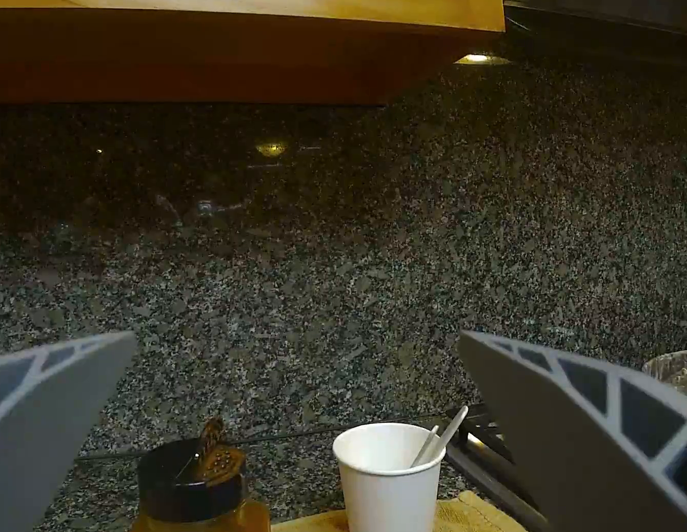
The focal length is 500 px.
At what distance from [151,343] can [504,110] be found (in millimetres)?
625

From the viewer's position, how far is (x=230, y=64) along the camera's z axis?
1.608 ft

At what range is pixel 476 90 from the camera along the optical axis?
2.476 feet

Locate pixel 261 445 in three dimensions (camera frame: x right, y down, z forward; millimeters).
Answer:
(-105, 239, 664)

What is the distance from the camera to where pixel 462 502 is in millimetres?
508

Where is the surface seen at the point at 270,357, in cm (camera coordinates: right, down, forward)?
(-9.4, 12.5, 67.4)

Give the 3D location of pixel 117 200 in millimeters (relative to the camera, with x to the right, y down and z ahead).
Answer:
(-282, -79, 595)

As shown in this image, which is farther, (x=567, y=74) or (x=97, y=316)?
(x=567, y=74)

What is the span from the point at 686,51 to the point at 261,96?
0.839 m

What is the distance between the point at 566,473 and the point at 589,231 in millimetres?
854

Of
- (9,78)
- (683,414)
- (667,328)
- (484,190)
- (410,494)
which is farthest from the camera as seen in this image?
(667,328)

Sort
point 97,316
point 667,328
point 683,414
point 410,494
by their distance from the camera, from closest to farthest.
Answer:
point 683,414 < point 410,494 < point 97,316 < point 667,328

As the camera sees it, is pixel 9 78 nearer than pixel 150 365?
Yes

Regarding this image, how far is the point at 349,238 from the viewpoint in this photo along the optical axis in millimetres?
700

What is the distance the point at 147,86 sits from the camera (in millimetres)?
539

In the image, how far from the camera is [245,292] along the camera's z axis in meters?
0.657

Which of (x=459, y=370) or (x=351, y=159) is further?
(x=459, y=370)

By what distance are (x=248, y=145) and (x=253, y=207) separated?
0.278 feet

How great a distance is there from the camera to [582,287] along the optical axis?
0.842m

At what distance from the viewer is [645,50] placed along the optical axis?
84.7cm

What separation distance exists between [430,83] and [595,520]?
72.9 cm

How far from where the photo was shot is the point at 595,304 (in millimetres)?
854

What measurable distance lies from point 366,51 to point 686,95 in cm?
79.8
